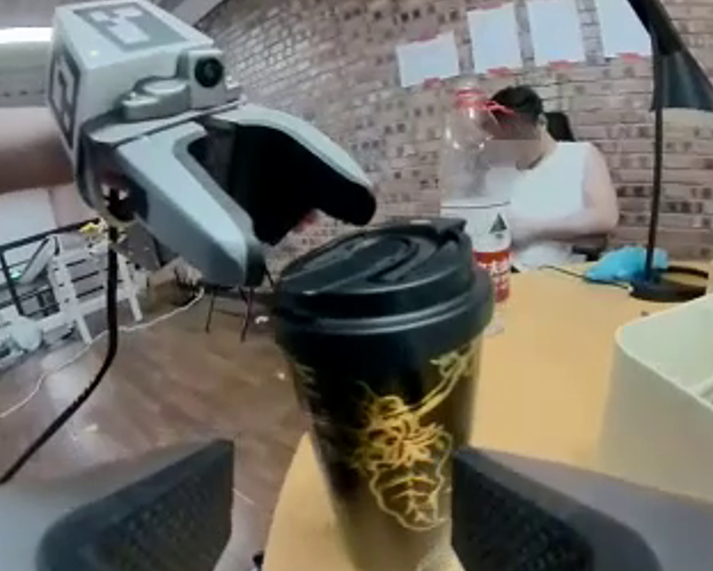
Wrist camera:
- Give me the depth of the travel cup at (390, 448). [millimeters] Tell me briefly.
- That's 114 mm.
- Can you tell how far the point at (406, 512) is from the camera in millimeters? Tell me briefly.
- Estimated at 128 mm.
- What's the distance to the point at (177, 352) from the camera position in millimeters? Tell me briefly.
- 2096 mm or so.
- Please compute the straight-line distance between the travel cup at (390, 448) and the point at (63, 402). [millimeters] Tell me briefly.
- 2384 mm or so.
- Judging by depth only, is the point at (72, 51) nearer to the viewer than the point at (63, 402)? True or false?
- true
- Has the point at (253, 462) got more than 2000 mm of space between it and the camera? True or false?
- false
- Tell me the distance between the point at (377, 526) and the point at (253, 462). [millimeters] Tell me briefly.
- Around 1272 mm.
- Could you estimate how far the point at (377, 526) is from the camera in millimeters? Tell me briefly.
- Close to 133 mm.
